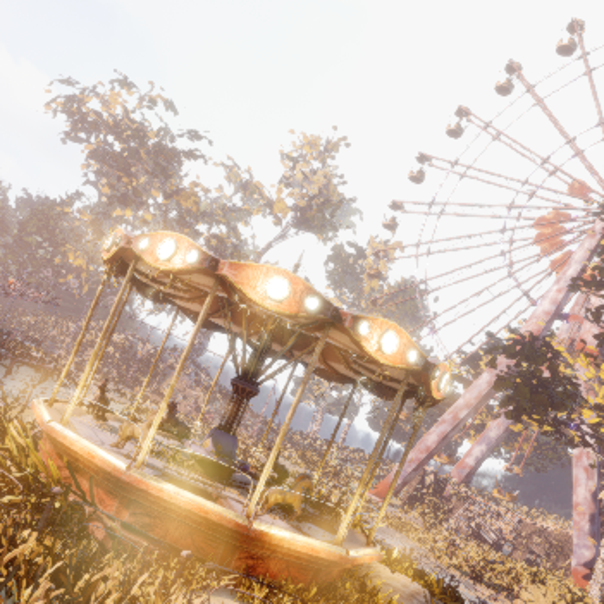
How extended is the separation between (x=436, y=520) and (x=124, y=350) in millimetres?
32338

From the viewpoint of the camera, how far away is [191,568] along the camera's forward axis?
8.08 m

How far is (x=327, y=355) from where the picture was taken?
13.5 meters

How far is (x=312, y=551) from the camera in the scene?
8.48 metres

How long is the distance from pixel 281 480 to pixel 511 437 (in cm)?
4478

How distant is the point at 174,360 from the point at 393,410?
51.0 m

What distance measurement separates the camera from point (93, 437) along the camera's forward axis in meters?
9.95

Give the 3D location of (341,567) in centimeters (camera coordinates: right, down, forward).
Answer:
(71, 485, 958)

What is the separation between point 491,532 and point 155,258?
37072mm

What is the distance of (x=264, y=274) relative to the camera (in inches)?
341

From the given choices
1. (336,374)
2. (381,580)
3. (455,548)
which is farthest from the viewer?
(455,548)

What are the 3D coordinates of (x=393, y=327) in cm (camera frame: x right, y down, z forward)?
(142, 49, 919)

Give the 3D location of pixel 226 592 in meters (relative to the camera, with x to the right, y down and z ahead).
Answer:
(-1.16, 4.48, 7.82)

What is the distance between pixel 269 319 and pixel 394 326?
382cm

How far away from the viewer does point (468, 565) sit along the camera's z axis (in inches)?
1006

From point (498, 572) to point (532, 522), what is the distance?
1446cm

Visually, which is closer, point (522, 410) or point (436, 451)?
point (522, 410)

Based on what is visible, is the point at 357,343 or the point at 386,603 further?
the point at 386,603

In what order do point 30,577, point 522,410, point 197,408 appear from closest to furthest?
1. point 30,577
2. point 522,410
3. point 197,408

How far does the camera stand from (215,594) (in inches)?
295

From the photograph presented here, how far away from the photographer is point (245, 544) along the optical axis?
321 inches

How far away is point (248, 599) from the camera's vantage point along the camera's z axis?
25.6 feet

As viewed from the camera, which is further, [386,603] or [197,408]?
[197,408]
